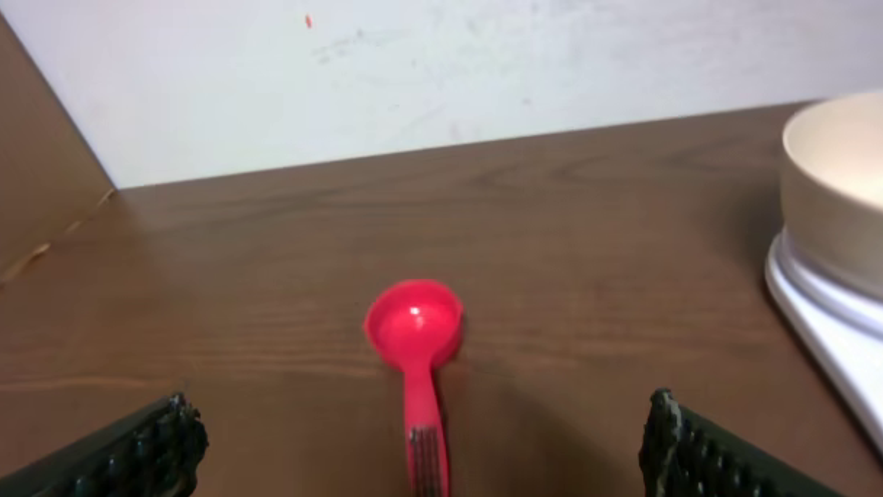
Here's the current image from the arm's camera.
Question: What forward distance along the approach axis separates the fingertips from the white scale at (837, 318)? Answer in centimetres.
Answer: 15.3 cm more.

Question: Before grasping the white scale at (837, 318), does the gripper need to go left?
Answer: no

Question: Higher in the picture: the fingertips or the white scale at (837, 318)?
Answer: The white scale at (837, 318) is higher in the picture.

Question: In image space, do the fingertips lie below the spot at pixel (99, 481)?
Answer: No.

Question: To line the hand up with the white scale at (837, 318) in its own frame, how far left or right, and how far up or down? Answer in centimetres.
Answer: Go 23.2 cm to the right and 7.3 cm down.

